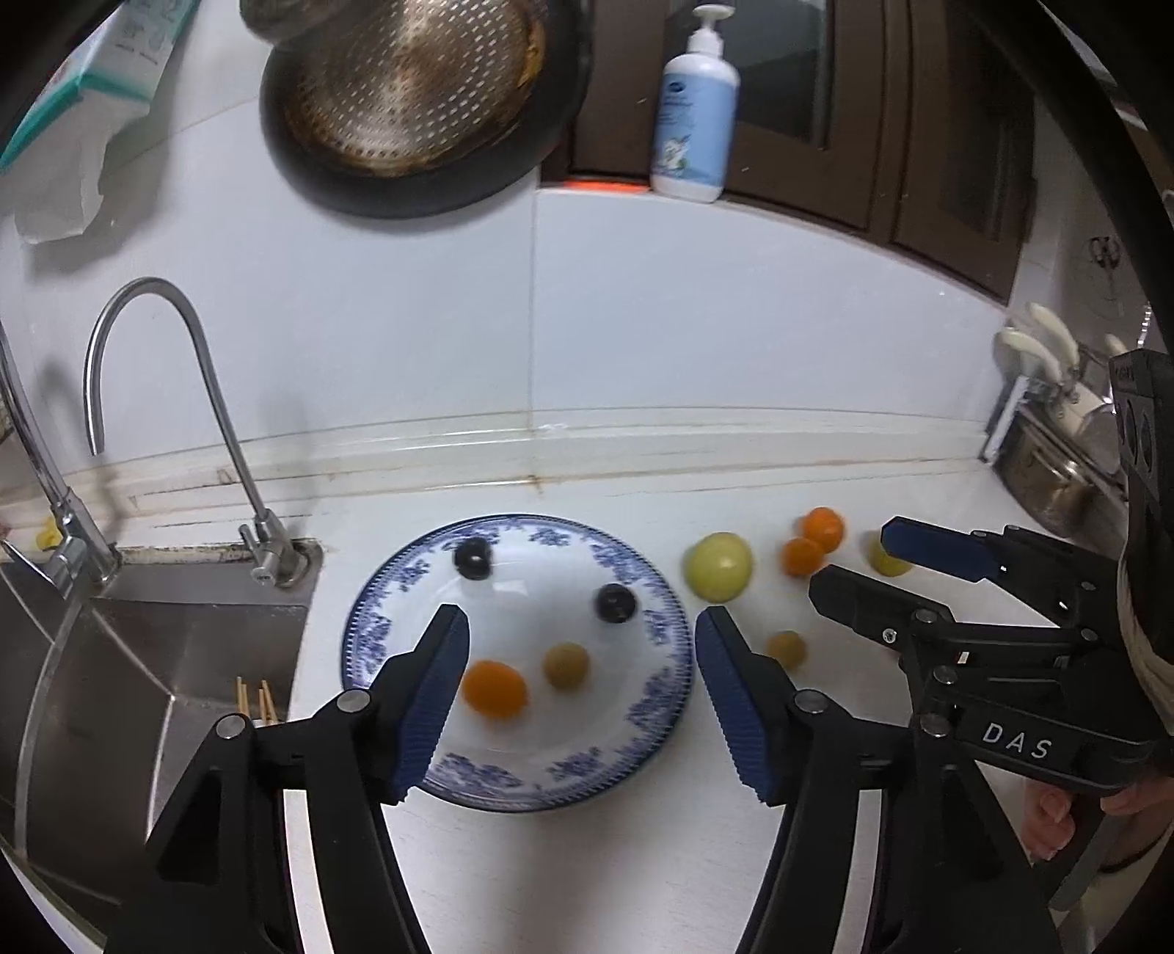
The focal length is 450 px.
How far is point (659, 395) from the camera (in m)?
0.389
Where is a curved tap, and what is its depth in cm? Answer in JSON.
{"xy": [221, 412], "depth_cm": 21.9}
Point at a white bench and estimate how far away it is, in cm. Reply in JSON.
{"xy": [551, 881], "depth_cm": 16.0}
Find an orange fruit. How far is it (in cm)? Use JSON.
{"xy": [497, 688], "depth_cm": 22.1}
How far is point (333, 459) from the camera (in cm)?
35.1
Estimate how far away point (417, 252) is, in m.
0.273
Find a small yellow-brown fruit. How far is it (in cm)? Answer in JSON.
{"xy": [566, 666], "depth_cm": 24.1}
